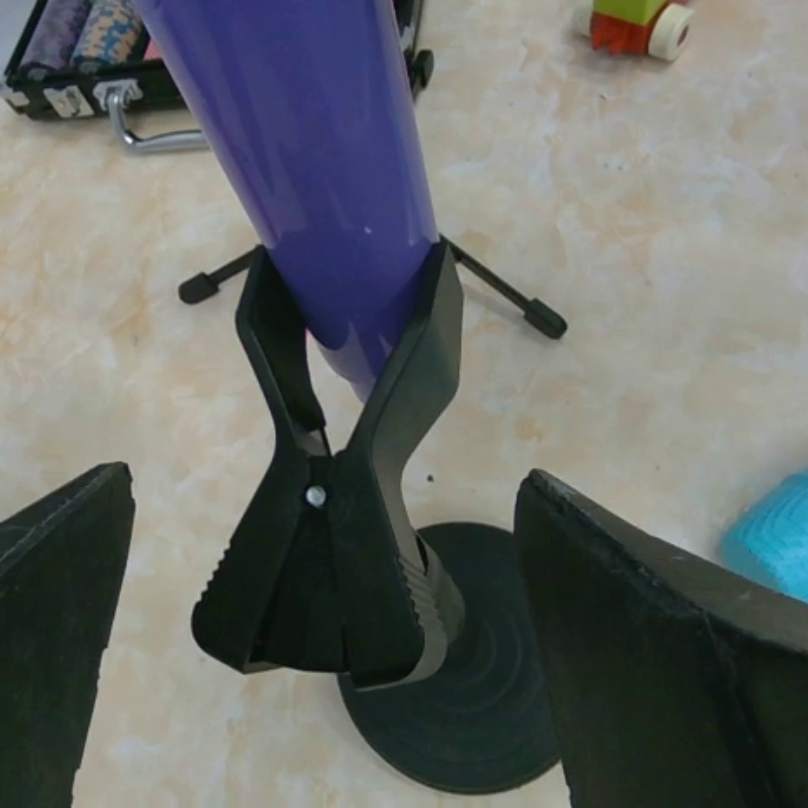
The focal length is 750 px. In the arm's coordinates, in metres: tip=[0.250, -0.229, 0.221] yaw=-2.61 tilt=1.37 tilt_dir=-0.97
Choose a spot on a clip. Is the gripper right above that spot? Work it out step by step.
Clip: pixel (332, 548)
Where the gripper would land: (315, 489)
Gap right in the image ≈ 0.009 m
Gap up in the image ≈ -0.017 m
Image right, in the arm's axes = (cos(yaw), sin(yaw)) = (cos(-2.61), sin(-2.61)) = (-0.862, -0.507)
Image up, in the arm's axes = (-sin(yaw), cos(yaw)) = (0.507, -0.862)
Move = gap right · image right + gap up · image up = 0.009 · (-0.862, -0.507) + (-0.017) · (0.507, -0.862) = (-0.016, 0.010) m
Goal = tip + move = (0.250, -0.229) + (-0.016, 0.010) = (0.234, -0.219) m
Distance to move = √((-0.016)² + 0.010²) = 0.019 m
Lined up (within 0.02 m)? 0.019 < 0.02, so yes
